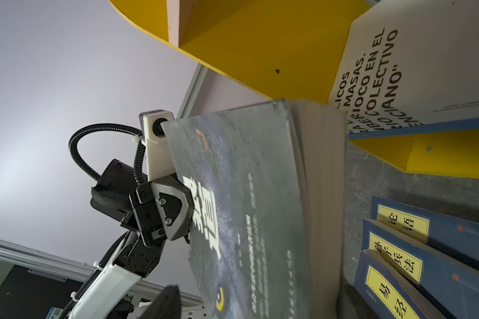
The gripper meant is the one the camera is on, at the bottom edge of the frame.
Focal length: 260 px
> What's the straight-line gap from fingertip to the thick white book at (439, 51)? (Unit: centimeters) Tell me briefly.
Approximately 23.8 cm.
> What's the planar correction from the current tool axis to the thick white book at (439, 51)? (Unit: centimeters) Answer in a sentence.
You'd move 15.7 cm to the right and 6.1 cm up.
